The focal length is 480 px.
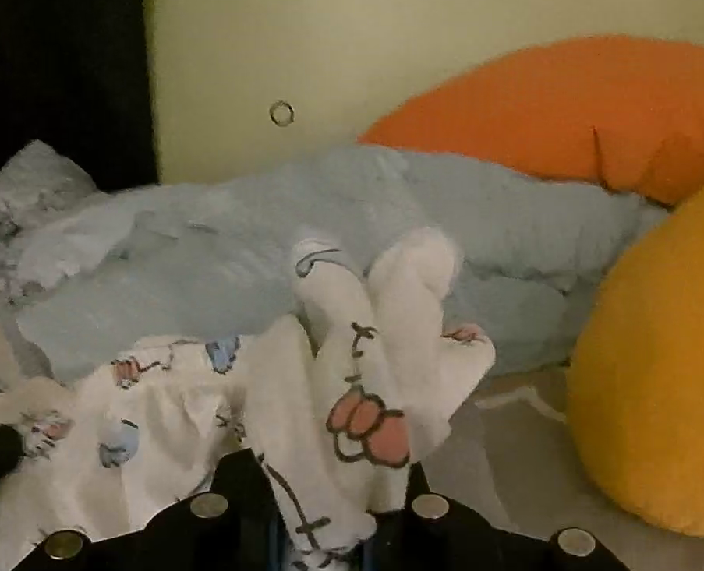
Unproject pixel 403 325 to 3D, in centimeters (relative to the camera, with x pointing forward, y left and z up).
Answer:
(11.4, -1.2, -0.9)

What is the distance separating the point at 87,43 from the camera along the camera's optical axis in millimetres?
635

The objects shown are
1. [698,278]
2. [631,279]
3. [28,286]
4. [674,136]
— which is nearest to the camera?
[698,278]

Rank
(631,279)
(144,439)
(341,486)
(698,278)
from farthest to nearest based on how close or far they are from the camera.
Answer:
1. (631,279)
2. (698,278)
3. (144,439)
4. (341,486)

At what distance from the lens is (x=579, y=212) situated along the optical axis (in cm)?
44.4

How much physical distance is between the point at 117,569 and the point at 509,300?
15.43 inches

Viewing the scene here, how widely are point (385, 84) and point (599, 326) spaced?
545 mm

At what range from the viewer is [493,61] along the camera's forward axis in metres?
0.589

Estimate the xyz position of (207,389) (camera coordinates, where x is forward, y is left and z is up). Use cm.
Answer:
(14.2, 4.5, -3.2)

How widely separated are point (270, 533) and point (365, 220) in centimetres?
39.5

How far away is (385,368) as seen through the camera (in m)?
0.103

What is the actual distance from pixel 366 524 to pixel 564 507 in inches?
8.36

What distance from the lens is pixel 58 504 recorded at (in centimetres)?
10.8

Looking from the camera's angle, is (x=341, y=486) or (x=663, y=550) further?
(x=663, y=550)

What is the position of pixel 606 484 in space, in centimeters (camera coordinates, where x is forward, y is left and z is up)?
(20.5, -13.2, -10.1)

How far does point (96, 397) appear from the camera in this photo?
139mm

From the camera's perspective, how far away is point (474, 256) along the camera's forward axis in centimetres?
43.7

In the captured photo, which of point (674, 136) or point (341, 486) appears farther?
point (674, 136)

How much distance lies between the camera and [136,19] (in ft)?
2.088

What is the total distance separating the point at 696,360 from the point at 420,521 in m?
0.166

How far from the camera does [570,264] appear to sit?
1.402 ft

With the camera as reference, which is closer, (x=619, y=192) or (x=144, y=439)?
(x=144, y=439)

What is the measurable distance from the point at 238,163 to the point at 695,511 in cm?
74.9
